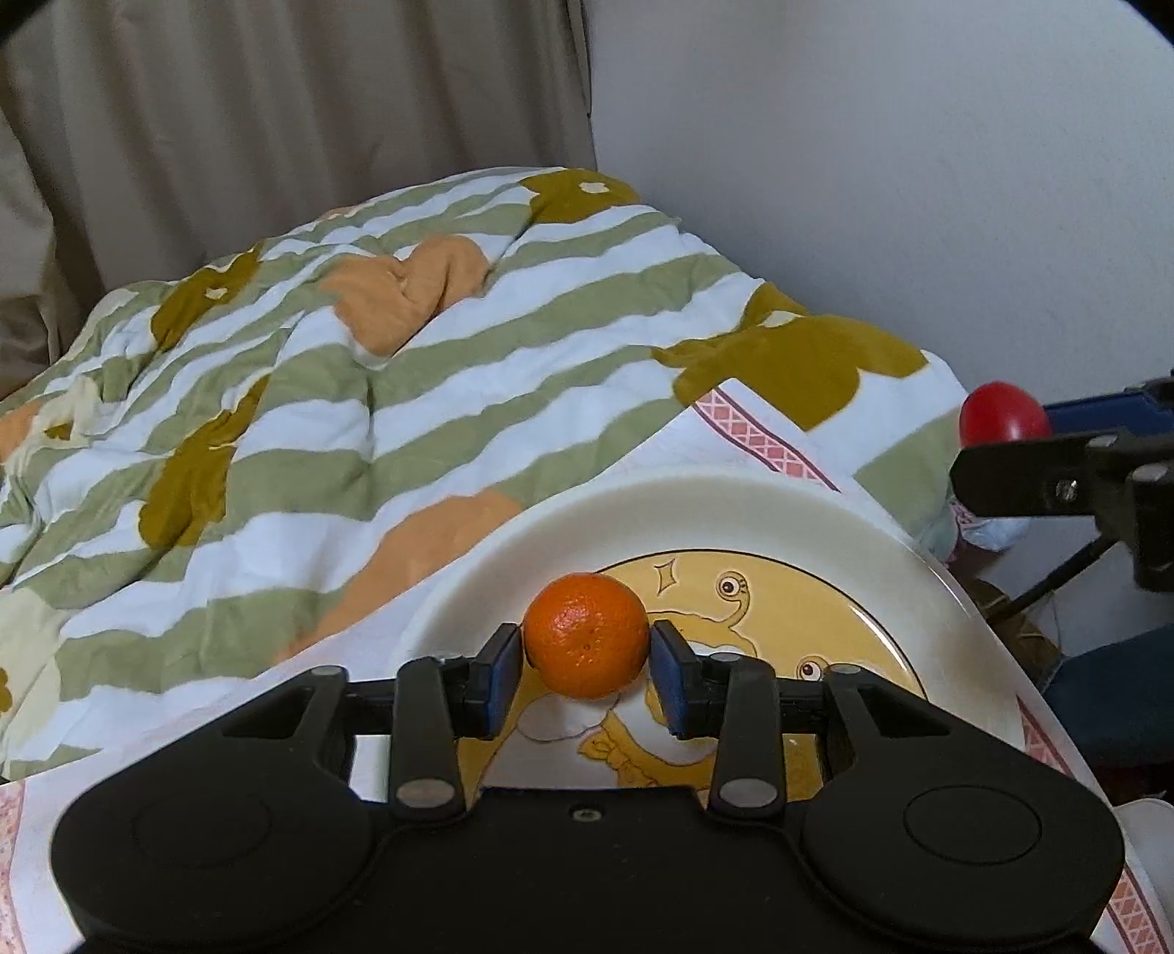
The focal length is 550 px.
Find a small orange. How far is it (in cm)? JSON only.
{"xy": [585, 630], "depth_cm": 14.3}
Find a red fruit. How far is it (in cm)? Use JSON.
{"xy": [1000, 412], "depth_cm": 11.3}
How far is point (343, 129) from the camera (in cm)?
82.4
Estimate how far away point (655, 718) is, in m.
0.17
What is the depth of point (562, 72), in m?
0.85
